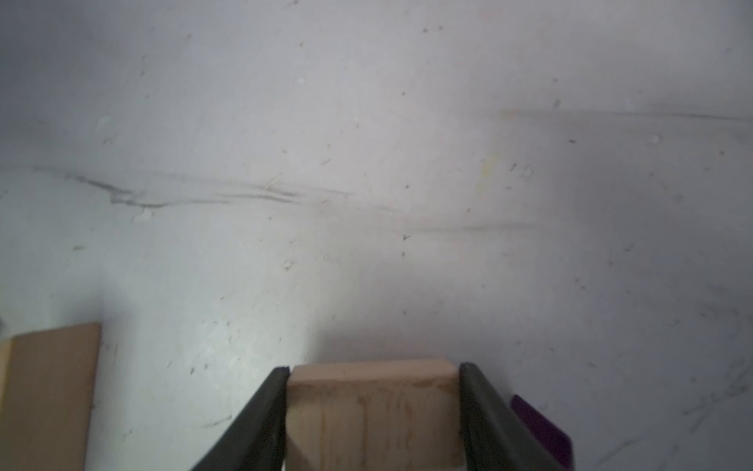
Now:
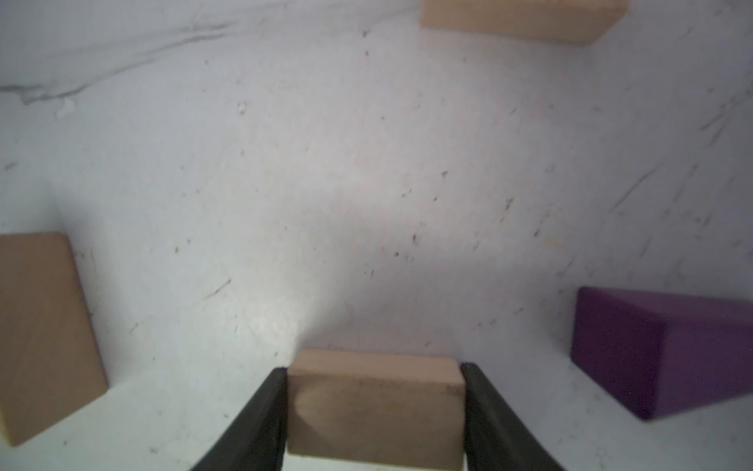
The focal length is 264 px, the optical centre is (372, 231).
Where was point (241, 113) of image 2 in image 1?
[286, 269]
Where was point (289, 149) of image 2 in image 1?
[318, 312]
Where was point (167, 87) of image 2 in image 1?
[231, 228]
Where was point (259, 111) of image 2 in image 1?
[301, 272]
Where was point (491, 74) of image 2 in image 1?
[505, 303]
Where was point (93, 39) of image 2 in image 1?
[185, 171]
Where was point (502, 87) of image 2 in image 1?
[513, 317]
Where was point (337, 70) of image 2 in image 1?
[375, 260]
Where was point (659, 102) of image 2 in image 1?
[651, 375]
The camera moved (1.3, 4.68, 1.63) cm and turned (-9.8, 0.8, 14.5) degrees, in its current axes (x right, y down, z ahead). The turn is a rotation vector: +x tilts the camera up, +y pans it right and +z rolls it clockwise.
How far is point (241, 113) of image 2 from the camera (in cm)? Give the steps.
In image 1: (286, 269)
Lens distortion: small, but non-square pixels can throw off triangulation
Depth by eye ≈ 10.1 cm
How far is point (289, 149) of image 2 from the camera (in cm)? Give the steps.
In image 1: (318, 312)
Lens distortion: small
With the camera's turn undone = (318, 312) rotated by (9.8, -0.8, -14.5) degrees = (332, 276)
Shift in y = 276 − 149 = 127 px
Pixels from centre = 276 − 231 = 45 px
Depth = (focal length × move down − pixels from centre × move ahead) / shift = (264 × 4.68 − 45 × 1.63) / 127 = (1235.52 − 73.35) / 127 = 1162.17 / 127 = 9.2 cm
